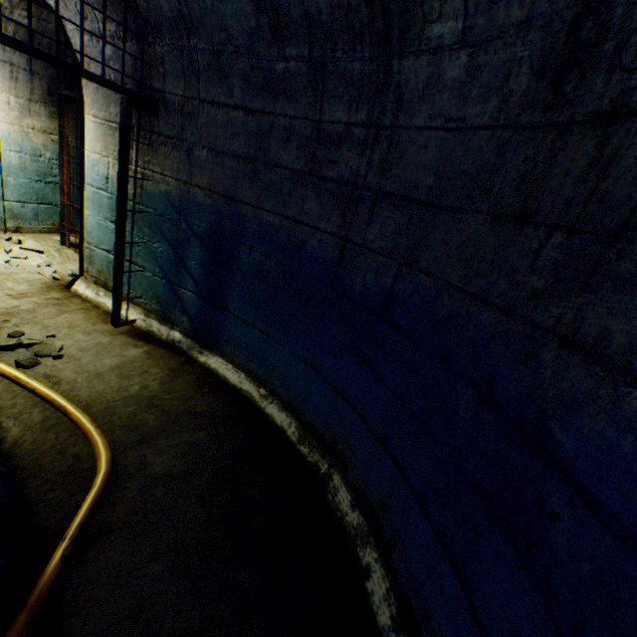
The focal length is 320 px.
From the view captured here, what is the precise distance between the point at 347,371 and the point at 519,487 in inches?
46.3

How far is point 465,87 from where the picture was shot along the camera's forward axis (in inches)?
56.8

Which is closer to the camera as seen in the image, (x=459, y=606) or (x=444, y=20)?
(x=459, y=606)

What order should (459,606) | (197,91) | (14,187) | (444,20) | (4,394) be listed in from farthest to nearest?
(14,187) > (197,91) > (4,394) > (444,20) > (459,606)

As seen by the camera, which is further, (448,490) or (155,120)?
(155,120)

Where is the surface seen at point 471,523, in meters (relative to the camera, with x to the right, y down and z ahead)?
(0.60, 0.80, 1.25)

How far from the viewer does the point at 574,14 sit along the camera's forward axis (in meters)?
1.04

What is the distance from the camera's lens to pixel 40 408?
2.18 metres

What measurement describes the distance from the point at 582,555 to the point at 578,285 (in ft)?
2.51

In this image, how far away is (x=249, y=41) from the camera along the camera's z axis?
222cm

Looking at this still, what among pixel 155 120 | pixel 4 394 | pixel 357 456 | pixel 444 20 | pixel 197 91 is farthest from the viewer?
pixel 155 120

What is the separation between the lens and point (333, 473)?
7.18ft

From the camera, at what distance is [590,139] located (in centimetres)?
103

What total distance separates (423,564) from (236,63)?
332 centimetres

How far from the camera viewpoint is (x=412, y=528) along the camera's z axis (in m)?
1.55

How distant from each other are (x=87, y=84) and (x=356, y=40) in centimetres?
290

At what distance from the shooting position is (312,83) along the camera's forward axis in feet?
6.87

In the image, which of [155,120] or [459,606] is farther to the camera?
[155,120]

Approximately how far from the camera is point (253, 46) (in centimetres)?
222

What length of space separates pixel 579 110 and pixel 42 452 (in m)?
3.04

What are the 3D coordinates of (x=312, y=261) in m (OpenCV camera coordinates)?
(-0.05, -0.42, 2.33)

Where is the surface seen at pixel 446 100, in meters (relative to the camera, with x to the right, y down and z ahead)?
(0.61, -1.04, 1.52)

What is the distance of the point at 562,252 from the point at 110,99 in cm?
389
